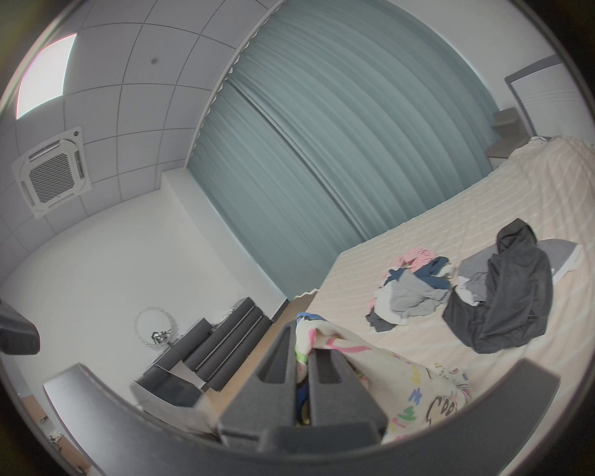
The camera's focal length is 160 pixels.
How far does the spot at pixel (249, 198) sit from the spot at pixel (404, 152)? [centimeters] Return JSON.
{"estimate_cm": 177.4}
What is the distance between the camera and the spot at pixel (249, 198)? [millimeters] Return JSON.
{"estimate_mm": 2004}
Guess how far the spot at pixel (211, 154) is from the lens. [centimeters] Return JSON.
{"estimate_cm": 196.8}
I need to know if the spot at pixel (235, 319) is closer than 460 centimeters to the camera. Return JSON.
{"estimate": true}
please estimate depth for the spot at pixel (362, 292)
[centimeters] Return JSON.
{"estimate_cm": 80.8}
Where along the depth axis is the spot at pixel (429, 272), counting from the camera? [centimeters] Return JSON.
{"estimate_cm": 45.4}
